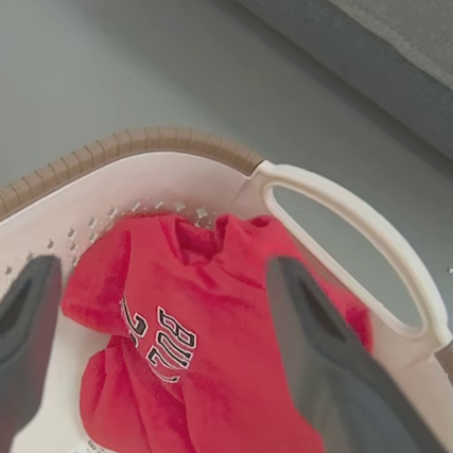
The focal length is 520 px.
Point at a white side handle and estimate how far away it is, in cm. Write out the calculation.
Position in the image: (273, 176)
Endpoints: (276, 164), (451, 340)
Apparent size = √((451 - 276)² + (340 - 164)²) = 248 px
Real size ≈ 10.3 cm
Depth = focal length × real size / apparent size = 520 × 10.3 / 248 = 21.6 cm
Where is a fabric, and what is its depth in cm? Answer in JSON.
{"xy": [188, 406], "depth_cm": 28.0}
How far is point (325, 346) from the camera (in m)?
0.077
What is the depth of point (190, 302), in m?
0.249
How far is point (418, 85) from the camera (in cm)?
35.8
